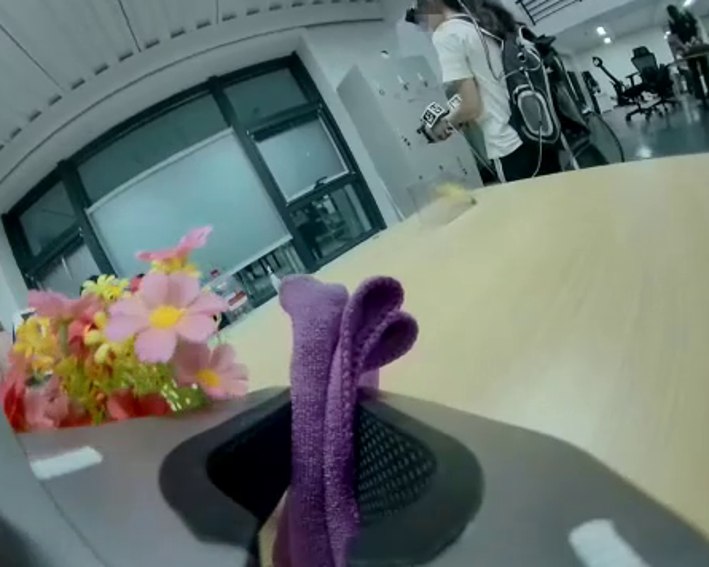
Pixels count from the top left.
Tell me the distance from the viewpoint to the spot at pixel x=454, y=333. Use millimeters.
249 millimeters

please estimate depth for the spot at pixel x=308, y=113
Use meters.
2.224 meters

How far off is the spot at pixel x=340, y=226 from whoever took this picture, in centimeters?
262.0 centimeters

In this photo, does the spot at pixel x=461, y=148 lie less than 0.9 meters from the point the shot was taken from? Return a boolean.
false

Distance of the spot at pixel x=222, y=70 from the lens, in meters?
1.679 meters

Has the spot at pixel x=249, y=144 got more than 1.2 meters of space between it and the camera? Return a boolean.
true

